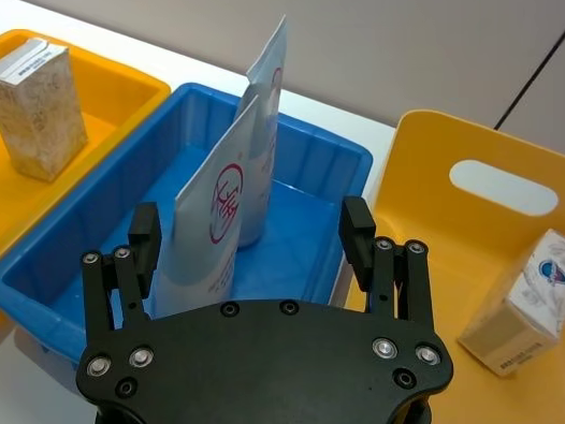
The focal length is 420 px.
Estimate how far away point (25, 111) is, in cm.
30.1
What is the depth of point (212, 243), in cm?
18.2
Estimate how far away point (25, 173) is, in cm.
35.6
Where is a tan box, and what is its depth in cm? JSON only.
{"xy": [30, 91], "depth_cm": 30.0}
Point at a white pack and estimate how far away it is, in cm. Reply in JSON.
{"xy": [266, 72], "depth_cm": 22.7}
